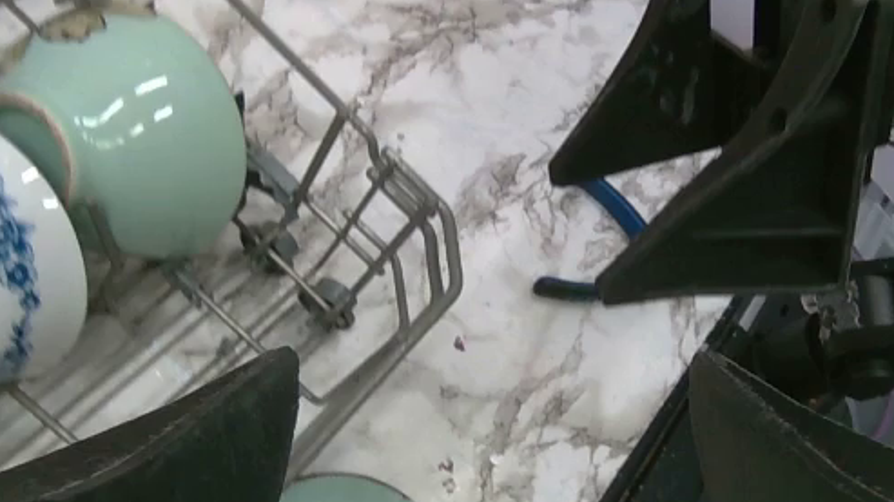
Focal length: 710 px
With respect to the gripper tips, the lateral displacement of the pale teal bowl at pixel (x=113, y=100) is 6.2 inches to the left.
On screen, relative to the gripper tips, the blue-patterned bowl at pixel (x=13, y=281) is higher.
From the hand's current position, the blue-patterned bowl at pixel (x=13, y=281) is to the left.
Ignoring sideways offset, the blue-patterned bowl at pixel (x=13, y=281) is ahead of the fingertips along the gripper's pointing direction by 3.2 inches.
